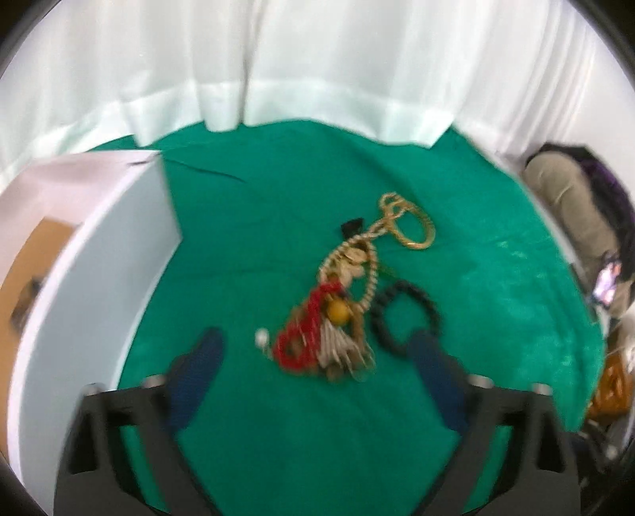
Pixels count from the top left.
- Quick check: how far is the point located at x=338, y=314 from the spot at pixel x=430, y=361? Report lengths in millimetres. A rough figure will do.
- 113 millimetres.
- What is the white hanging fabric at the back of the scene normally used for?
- A curtain is normally used to screen off a space or block light and views.
- Which one is closer up, the spot at pixel x=495, y=296 or the point located at x=338, y=314?
- The point located at x=338, y=314.
- The spot at pixel x=332, y=167 closer than the spot at pixel x=316, y=317? Answer yes or no.
- No.
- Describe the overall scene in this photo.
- A pile of jewellery, with gold-coloured, red and pale pieces, lies on a green surface, with a dark ring-shaped item beside it. A white open-topped box stands on the left and a white curtain hangs behind. Two dark gripper fingers reach in from the bottom, and part of a person seems to be visible at the right edge.
